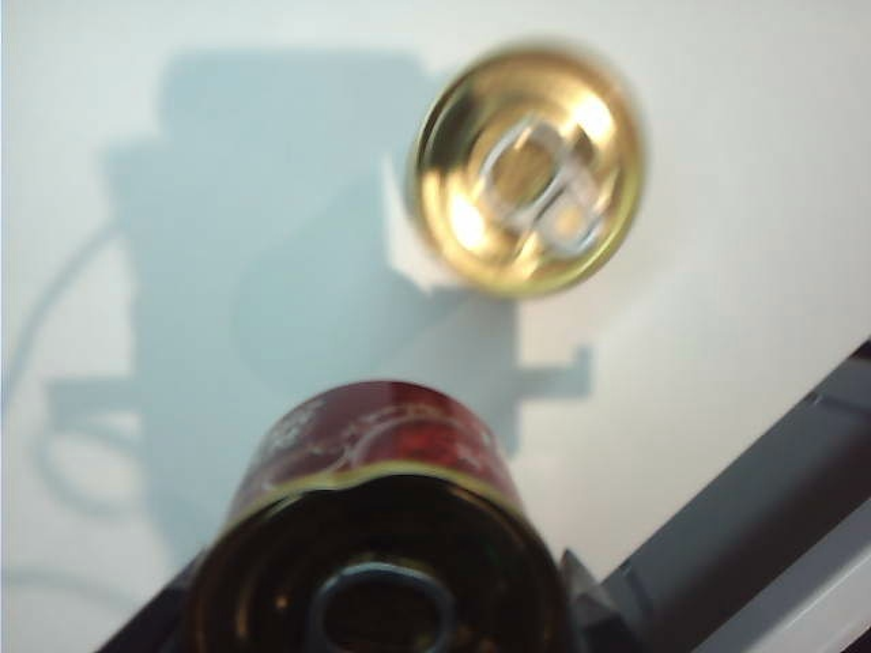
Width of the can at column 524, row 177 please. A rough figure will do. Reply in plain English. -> The estimated width of the can at column 524, row 177 is 5 centimeters.
